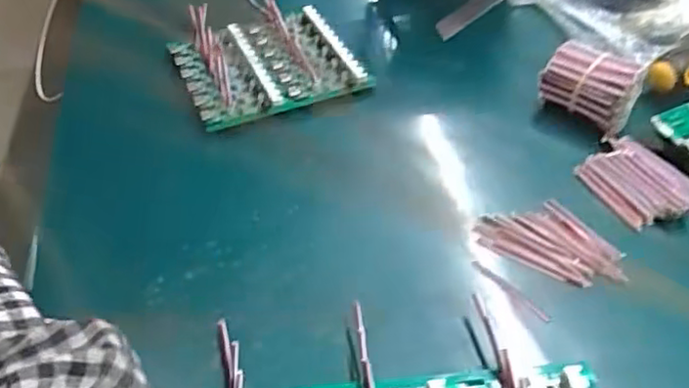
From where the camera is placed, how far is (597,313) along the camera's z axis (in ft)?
1.156

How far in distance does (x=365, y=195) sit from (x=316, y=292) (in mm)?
72

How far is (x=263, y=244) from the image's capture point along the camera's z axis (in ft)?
1.228

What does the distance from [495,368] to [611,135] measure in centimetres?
17.9

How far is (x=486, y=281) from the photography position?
361mm

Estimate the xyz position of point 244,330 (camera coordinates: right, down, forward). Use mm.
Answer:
(-52, 70, 338)

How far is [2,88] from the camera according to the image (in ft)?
5.439

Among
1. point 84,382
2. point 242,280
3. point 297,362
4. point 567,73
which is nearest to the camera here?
point 84,382

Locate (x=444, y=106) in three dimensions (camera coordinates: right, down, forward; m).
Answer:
(0.089, -0.081, 0.616)

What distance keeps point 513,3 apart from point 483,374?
0.301 meters

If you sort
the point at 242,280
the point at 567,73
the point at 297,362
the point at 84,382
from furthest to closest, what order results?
the point at 567,73 > the point at 242,280 > the point at 297,362 > the point at 84,382

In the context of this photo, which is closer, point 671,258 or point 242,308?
point 242,308

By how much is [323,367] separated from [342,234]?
87 millimetres

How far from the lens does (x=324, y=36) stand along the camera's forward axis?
473 mm

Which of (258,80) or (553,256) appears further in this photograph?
(258,80)

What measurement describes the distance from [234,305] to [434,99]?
1.099ft

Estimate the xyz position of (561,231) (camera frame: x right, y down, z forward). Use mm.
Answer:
(116, 19, 382)

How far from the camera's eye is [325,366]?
32.4 cm

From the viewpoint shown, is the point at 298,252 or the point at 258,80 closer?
the point at 298,252

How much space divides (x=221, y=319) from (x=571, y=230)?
197 mm

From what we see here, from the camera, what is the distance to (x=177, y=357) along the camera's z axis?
12.84 inches

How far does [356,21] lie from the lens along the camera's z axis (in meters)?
0.521

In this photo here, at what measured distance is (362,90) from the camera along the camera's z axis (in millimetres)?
453
